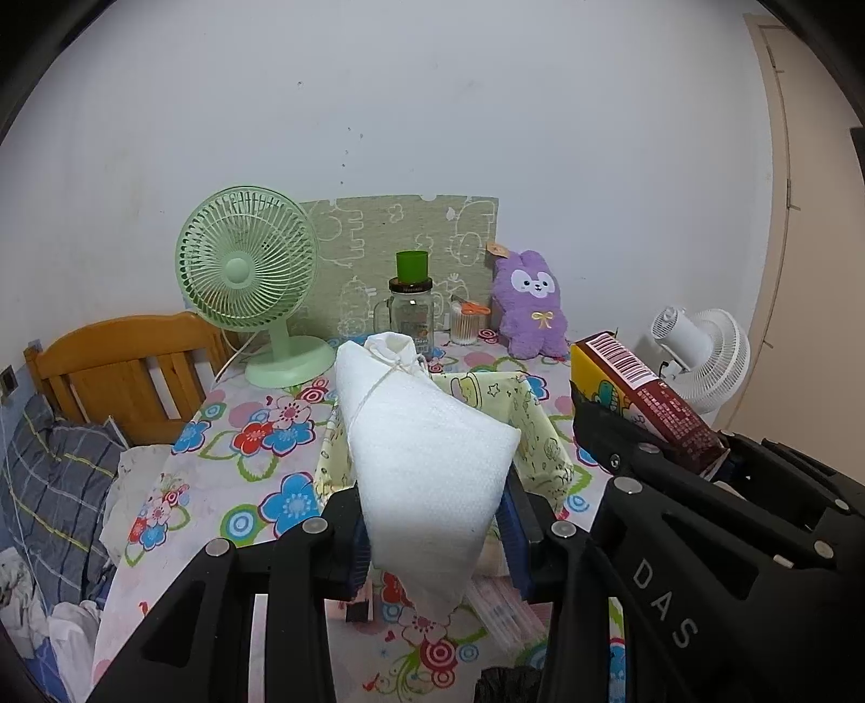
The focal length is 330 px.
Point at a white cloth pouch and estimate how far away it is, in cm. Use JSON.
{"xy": [421, 443], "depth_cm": 9.6}
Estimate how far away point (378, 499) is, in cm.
8.7
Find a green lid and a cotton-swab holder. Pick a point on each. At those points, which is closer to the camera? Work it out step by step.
Green lid: at (413, 267), depth ≈ 50.7 cm
Cotton-swab holder: at (466, 322), depth ≈ 61.8 cm
Comparison: 50.7 < 61.8
Answer: green lid
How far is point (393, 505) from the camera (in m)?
0.086
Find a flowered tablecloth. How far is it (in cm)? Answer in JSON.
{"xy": [238, 459], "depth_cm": 36.1}
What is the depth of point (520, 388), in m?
0.345
